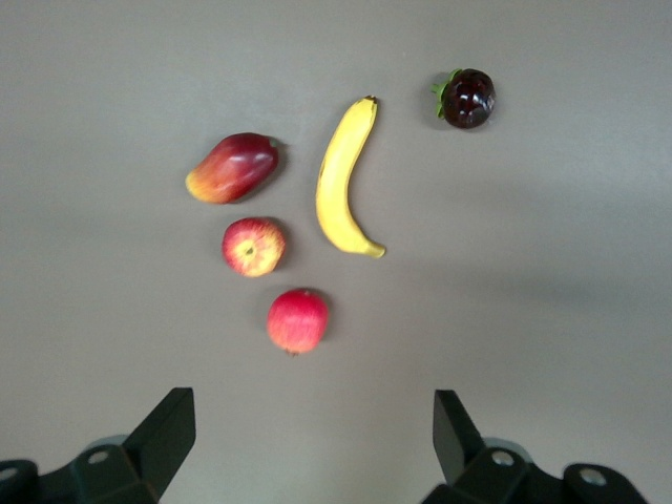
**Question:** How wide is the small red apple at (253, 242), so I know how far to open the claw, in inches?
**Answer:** 3.0 in

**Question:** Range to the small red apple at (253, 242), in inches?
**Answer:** 19.0 in

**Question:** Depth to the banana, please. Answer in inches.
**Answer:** 19.4 in

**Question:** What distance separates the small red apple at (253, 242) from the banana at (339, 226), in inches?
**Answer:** 4.1 in

